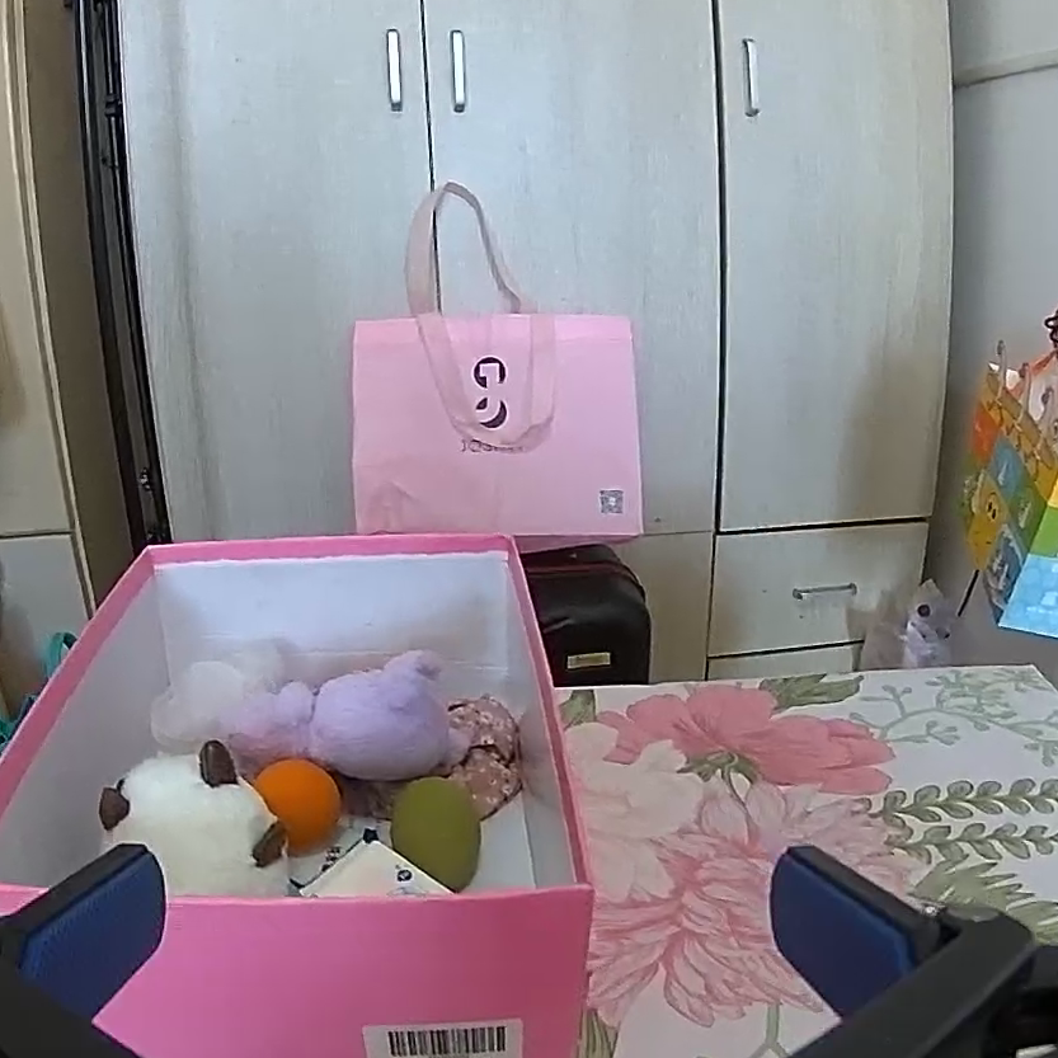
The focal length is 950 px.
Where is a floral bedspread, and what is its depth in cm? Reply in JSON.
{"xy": [972, 786], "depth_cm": 46.1}
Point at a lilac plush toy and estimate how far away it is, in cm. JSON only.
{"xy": [380, 723], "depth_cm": 40.7}
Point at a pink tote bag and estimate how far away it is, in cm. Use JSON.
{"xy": [499, 419], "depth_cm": 102.0}
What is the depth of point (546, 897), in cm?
25.4
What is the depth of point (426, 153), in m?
0.990
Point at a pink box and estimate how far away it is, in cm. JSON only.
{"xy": [259, 1004], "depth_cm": 26.7}
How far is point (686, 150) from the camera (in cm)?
101.0
